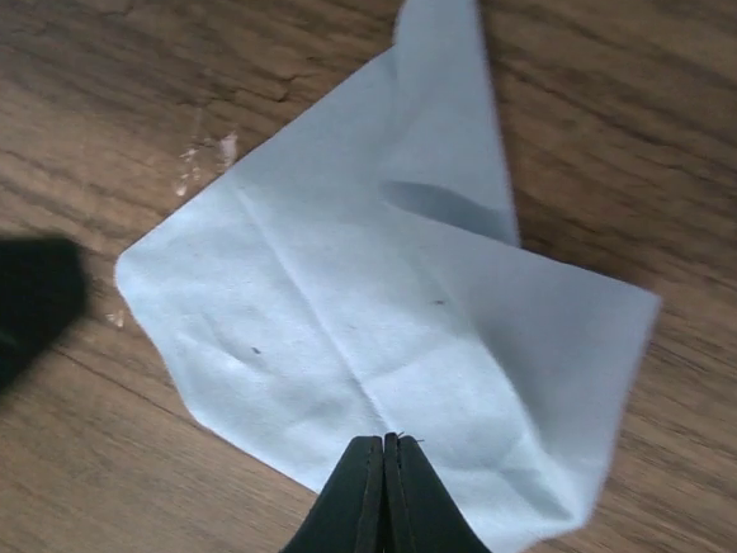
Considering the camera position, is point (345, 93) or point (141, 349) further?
point (141, 349)

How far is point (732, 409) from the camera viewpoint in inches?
4.42

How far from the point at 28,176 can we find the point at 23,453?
0.334ft

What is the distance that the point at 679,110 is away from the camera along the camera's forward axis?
9.9cm

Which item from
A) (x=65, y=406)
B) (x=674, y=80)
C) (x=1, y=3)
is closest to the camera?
(x=674, y=80)

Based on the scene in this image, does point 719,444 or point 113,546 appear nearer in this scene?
point 719,444

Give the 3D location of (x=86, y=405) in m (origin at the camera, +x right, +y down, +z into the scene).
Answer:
(-0.093, 0.043, 0.162)

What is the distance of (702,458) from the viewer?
11.7 cm

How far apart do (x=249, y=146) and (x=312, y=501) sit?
10.6 cm

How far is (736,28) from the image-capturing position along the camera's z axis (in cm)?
9.4

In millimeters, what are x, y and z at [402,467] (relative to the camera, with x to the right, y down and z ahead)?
(5, 30, 77)

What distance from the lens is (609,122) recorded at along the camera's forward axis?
10.3 cm

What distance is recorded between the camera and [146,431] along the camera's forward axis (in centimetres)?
15.9

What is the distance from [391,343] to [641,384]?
6.1 centimetres

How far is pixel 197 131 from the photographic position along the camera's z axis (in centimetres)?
12.6

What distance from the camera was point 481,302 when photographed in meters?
0.109

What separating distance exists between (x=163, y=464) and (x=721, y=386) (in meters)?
0.161

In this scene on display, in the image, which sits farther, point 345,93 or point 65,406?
point 65,406

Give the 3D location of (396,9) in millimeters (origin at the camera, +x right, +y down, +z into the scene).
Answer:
(6, -58, 107)

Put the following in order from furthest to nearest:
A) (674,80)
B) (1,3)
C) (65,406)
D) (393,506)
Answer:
1. (65,406)
2. (1,3)
3. (674,80)
4. (393,506)

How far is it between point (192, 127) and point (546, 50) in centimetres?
8.6

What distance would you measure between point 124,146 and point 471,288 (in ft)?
0.322

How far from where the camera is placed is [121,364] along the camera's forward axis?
6.05 inches
